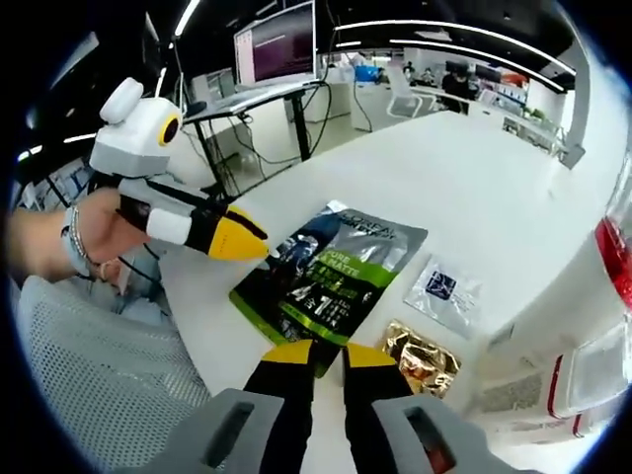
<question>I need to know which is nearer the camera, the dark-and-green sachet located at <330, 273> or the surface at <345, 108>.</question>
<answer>The dark-and-green sachet located at <330, 273> sits closer.</answer>
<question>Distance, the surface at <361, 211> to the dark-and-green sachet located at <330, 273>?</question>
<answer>Estimated: 8.8 cm.</answer>
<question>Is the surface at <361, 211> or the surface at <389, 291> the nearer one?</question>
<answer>The surface at <389, 291>, it seems.</answer>
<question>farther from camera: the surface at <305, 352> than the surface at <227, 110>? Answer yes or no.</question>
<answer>No</answer>
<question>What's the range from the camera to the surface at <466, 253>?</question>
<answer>About 17.3 cm from the camera.</answer>
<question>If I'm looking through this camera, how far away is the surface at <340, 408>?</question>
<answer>I'd say 10.4 cm.</answer>
